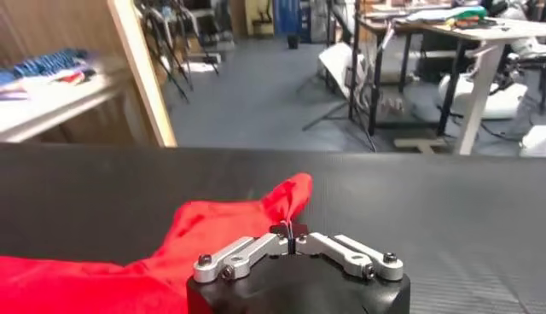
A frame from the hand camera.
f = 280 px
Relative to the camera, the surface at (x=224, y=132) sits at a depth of 2.40 m.
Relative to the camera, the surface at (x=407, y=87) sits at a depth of 2.98 m.
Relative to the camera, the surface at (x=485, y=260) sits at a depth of 0.21 m.
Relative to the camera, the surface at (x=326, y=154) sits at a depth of 0.36 m.
